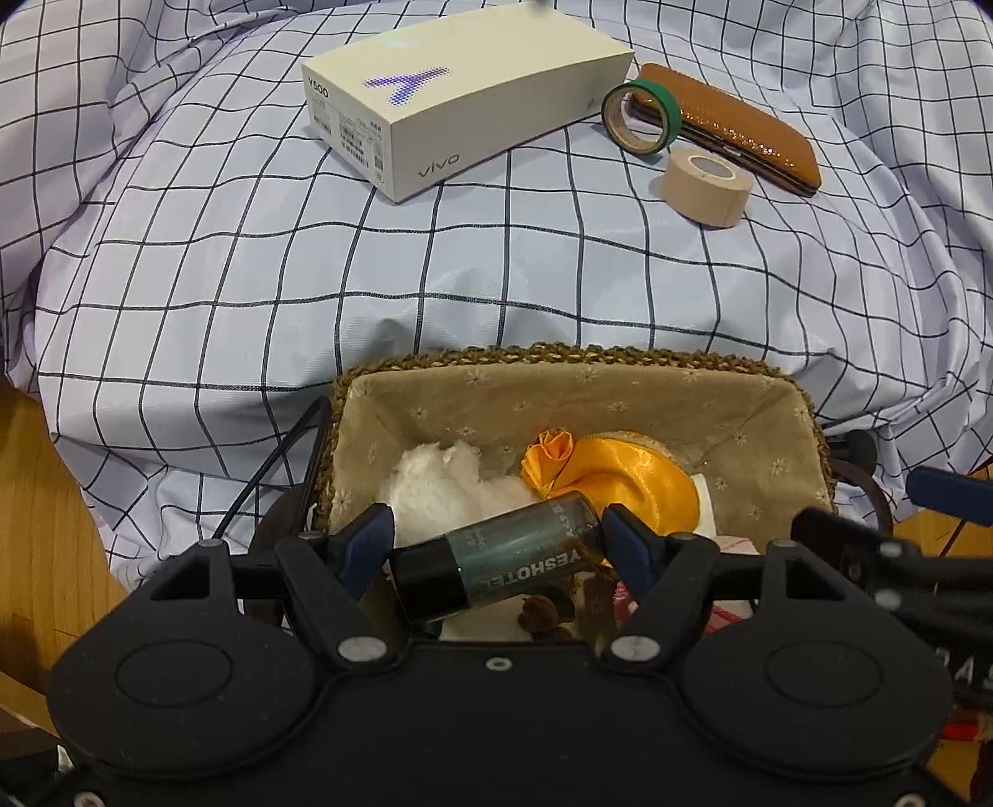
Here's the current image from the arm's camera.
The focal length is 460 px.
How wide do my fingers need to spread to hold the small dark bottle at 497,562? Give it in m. 0.025 metres or so.
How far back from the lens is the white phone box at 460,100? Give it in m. Estimated at 0.177 metres.
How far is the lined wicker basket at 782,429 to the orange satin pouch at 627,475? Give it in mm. Around 96 millimetres, point to point.
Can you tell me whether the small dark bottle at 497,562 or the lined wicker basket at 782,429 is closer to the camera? The small dark bottle is nearer.
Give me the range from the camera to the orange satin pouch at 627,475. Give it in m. That's 0.190 metres.
